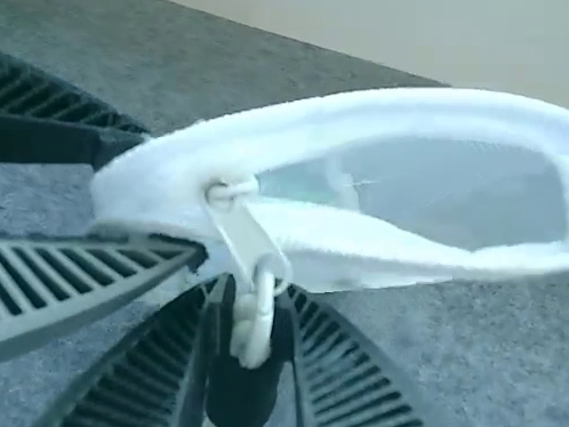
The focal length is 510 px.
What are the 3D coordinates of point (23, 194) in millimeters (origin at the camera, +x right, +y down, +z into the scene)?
(-176, -13, 347)

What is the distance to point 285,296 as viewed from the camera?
12.0cm

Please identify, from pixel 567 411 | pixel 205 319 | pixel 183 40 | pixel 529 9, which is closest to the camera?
pixel 205 319

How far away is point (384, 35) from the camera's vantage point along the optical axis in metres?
0.50

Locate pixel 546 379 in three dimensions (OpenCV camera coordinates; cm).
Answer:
(13.9, 8.8, 27.8)

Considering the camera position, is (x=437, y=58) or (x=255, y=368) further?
(x=437, y=58)

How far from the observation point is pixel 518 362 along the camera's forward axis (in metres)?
0.28

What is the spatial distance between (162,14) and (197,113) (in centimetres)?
20.0

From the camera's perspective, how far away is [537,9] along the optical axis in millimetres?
438

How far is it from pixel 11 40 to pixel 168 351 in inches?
20.13

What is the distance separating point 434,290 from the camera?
12.41 inches

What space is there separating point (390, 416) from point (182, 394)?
35 millimetres

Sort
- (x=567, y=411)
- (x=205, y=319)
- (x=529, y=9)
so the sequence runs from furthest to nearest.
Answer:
(x=529, y=9)
(x=567, y=411)
(x=205, y=319)

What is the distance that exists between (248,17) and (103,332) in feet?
1.29

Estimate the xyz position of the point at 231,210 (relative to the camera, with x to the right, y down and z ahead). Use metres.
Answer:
(-0.012, -0.001, 0.120)

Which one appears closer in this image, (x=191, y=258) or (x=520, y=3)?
(x=191, y=258)

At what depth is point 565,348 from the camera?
11.50 inches

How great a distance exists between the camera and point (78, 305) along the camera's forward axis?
0.348 feet

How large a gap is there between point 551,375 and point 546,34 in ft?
1.01

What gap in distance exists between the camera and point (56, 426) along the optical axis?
0.257ft

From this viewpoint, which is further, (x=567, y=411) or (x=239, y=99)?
(x=239, y=99)

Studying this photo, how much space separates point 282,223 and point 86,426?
0.06 meters

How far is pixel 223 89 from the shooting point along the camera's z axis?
1.499 ft
